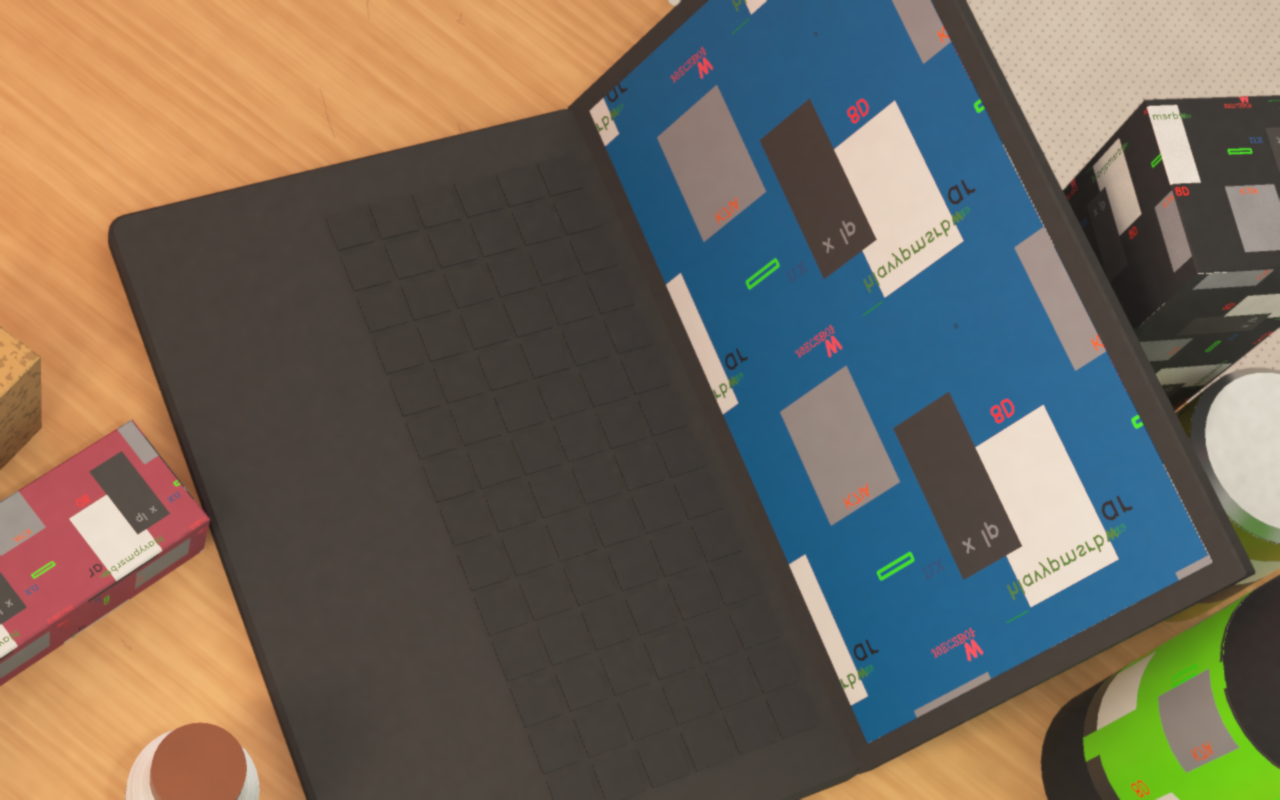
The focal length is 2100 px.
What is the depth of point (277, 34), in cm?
89.9
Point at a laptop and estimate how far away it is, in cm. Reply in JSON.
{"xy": [674, 423], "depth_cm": 86.0}
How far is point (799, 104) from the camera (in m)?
0.818
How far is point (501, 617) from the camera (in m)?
0.809
